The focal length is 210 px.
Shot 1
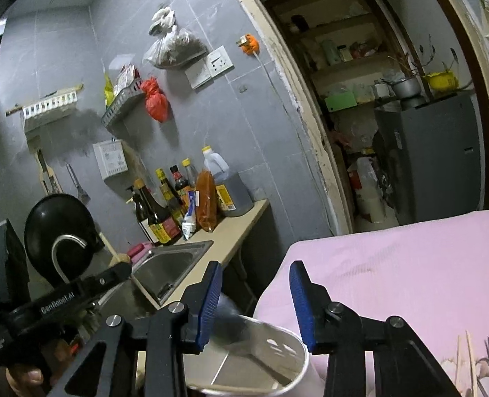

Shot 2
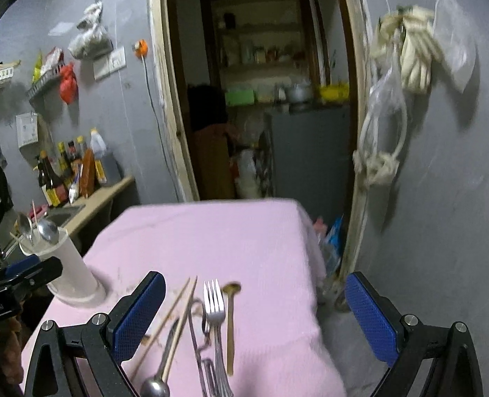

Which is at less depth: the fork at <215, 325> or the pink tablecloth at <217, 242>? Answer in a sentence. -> The fork is nearer the lens.
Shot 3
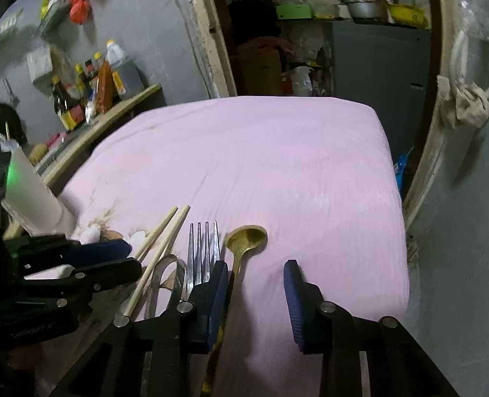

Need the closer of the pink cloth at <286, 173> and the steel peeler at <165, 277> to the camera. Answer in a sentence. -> It's the steel peeler.
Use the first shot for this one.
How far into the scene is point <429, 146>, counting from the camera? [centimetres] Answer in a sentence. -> I'd say 67.9cm.
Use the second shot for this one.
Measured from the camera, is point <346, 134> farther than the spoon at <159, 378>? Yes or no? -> Yes
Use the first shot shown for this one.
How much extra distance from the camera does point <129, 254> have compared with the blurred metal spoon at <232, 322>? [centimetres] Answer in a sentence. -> Point <129, 254> sits 60.0cm further back.
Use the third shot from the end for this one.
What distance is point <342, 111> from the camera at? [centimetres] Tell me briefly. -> 156.2cm or so.
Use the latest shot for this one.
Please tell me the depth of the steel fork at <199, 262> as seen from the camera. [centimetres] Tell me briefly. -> Around 13.6cm.
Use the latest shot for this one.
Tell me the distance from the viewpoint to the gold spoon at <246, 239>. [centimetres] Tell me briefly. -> About 14.1cm from the camera.
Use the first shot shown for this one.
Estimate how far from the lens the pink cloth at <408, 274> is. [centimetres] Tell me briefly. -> Roughly 22.4cm from the viewpoint.
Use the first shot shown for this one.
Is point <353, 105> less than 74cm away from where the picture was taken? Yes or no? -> No
